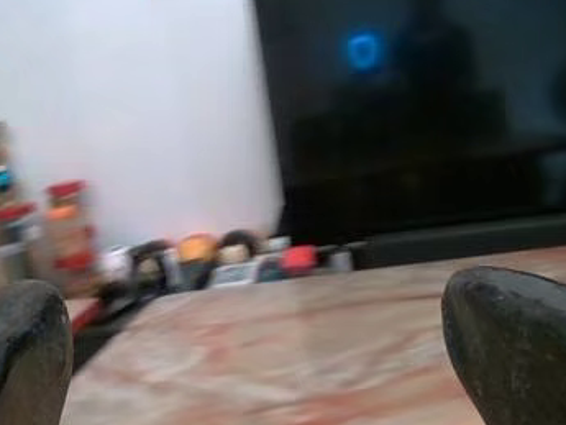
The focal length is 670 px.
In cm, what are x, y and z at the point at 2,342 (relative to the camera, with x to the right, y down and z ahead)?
(-3.2, 1.5, 7.1)

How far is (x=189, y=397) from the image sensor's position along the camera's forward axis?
56.8cm

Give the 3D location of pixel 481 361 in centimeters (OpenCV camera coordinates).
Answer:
(2.8, 2.1, 9.7)

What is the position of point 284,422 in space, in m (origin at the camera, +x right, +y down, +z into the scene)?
(0.001, 0.160, 0.497)

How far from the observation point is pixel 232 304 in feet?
2.866

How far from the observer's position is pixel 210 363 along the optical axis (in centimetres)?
65.9

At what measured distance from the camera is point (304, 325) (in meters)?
0.754

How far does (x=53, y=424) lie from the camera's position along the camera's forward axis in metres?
0.088

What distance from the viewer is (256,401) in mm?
543

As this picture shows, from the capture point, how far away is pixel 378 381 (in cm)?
54.6

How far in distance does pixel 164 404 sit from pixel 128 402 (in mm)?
40

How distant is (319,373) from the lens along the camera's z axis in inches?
22.78

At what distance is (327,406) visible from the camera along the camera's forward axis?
515 mm
